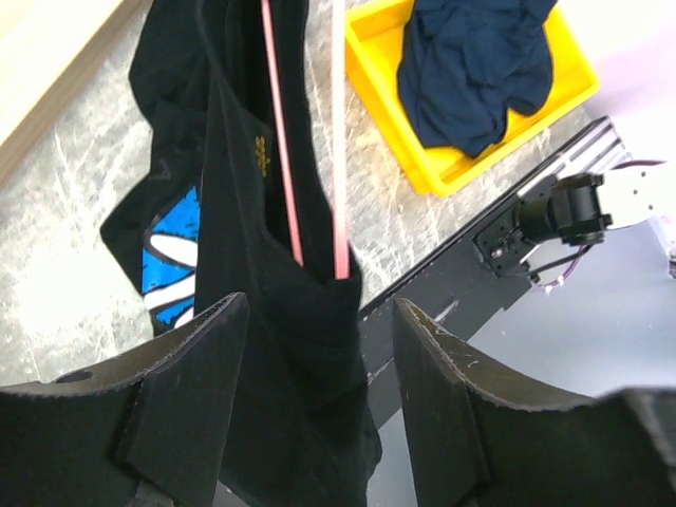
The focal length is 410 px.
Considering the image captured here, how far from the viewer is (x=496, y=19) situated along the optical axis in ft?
1.903

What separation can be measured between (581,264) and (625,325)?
135 millimetres

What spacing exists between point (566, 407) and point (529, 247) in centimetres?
61.7

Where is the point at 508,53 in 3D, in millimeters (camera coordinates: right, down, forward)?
(247, -292, 589)

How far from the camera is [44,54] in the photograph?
41.0cm

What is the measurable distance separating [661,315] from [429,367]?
0.834 meters

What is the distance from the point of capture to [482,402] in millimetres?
61

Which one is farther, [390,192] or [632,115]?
[632,115]

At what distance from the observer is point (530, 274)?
59.7cm

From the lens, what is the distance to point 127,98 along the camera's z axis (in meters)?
0.439

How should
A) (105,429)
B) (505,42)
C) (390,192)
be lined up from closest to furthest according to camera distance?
1. (105,429)
2. (390,192)
3. (505,42)

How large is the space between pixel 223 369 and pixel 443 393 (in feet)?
0.215

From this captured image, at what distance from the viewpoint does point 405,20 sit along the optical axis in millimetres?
568

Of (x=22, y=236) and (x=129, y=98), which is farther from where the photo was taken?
(x=129, y=98)

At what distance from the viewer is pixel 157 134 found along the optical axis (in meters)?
0.409

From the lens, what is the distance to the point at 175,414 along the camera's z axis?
84 millimetres

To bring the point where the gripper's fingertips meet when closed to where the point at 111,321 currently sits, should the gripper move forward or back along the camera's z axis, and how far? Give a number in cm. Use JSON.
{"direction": "forward", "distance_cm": 26.0}

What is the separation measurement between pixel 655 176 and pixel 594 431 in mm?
502

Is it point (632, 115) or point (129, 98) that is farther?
point (632, 115)

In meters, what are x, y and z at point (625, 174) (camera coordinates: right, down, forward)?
(0.316, -0.089, 0.446)

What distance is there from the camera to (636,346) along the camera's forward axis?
26.82 inches

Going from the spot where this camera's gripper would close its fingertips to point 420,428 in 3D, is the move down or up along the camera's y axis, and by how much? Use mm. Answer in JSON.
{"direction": "down", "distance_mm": 23}

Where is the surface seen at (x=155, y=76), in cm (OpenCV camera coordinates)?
(-19.0, -18.9, 43.1)

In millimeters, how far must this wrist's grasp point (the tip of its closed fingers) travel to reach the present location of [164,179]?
316

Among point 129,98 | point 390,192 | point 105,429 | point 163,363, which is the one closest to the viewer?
point 105,429

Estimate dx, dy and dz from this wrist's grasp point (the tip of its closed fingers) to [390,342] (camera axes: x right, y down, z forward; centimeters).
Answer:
(7.3, 9.0, 36.6)
